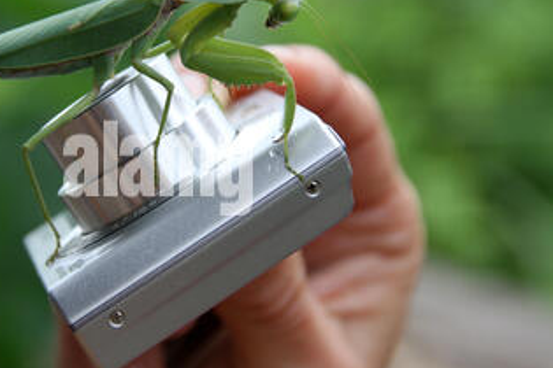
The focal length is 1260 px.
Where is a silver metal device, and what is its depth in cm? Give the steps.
Position in the image: (190, 207)
Edge pixels: (46, 291), (320, 120)
Span in pixels = √((320 − 46)² + (291 − 120)²) = 323 px
Physical span ≈ 6.0 cm
Distance from the camera = focal length × physical span / span in pixels = 1260 × 6.0 / 323 = 23.4 cm
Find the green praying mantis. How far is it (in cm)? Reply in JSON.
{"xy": [136, 42], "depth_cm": 23.4}
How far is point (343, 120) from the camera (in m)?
0.301
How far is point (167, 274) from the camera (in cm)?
23.2
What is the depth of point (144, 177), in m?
0.239
